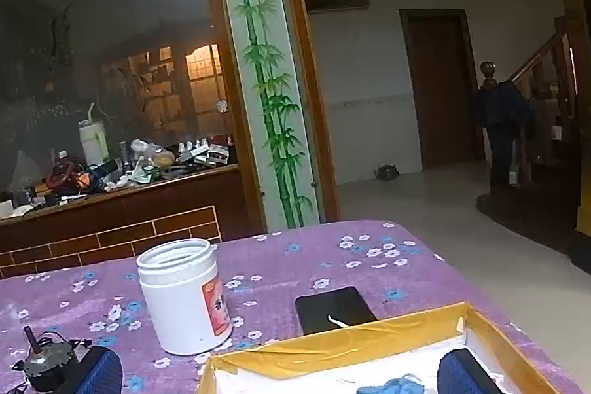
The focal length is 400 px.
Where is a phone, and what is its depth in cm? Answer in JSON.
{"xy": [340, 307], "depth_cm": 45.5}
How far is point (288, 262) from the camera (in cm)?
63.9
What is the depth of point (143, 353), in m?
0.435
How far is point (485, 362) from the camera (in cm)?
29.2
